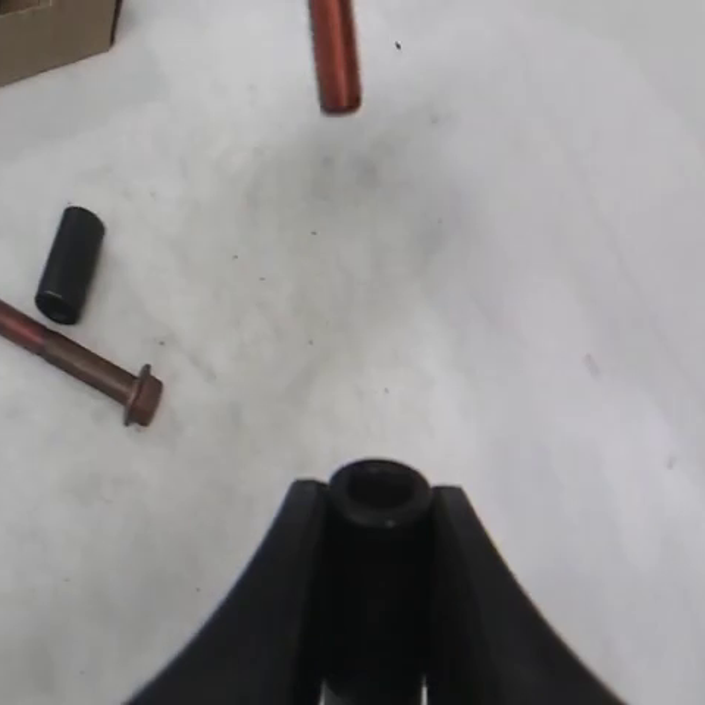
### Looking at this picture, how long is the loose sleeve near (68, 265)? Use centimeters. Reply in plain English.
From one end to the other, the loose sleeve near (68, 265) is roughly 4.4 centimeters.

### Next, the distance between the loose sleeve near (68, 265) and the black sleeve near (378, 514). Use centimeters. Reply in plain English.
A string stretched from the loose sleeve near (68, 265) to the black sleeve near (378, 514) would measure 19.5 centimeters.

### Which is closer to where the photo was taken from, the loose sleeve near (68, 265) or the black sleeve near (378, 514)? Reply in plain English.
Of the loose sleeve near (68, 265) and the black sleeve near (378, 514), nearest the camera position is the black sleeve.

